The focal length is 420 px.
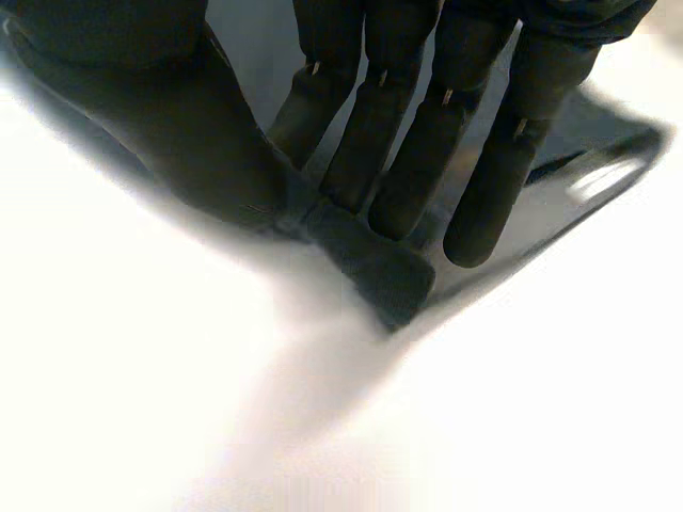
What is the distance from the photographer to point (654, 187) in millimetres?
339

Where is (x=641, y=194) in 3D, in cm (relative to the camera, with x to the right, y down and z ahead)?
(24.1, -4.6, 33.0)

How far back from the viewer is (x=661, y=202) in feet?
1.086

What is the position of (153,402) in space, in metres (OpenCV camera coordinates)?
(-0.096, 0.078, 0.217)

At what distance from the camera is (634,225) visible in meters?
0.313

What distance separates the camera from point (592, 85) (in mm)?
426

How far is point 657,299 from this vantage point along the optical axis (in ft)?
0.947

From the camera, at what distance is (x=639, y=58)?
1.710ft

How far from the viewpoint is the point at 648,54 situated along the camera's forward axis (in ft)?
1.767

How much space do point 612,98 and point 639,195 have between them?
0.508 ft

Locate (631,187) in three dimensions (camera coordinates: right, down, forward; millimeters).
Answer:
(230, -51, 327)

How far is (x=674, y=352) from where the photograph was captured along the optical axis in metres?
0.268

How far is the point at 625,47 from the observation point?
52.5 centimetres
